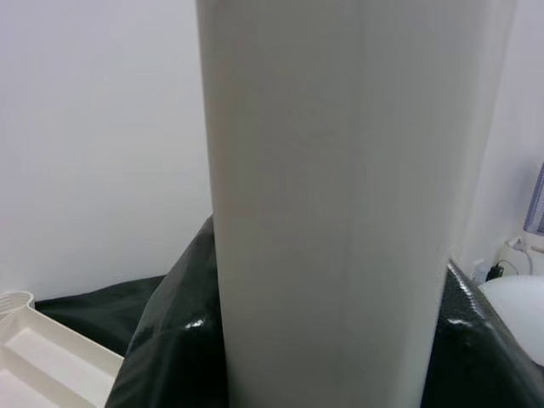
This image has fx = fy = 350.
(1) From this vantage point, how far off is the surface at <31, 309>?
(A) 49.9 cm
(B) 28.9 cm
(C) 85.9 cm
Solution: A
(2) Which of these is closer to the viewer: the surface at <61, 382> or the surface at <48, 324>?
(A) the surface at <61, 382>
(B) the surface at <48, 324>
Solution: A
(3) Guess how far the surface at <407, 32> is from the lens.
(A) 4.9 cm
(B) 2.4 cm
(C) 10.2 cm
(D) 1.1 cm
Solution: A
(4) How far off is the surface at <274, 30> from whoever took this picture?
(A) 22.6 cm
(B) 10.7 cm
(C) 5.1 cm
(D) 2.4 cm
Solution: C
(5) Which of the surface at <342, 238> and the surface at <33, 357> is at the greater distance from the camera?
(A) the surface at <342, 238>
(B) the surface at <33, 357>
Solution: B
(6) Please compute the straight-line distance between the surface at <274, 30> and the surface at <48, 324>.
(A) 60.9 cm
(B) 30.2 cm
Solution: A
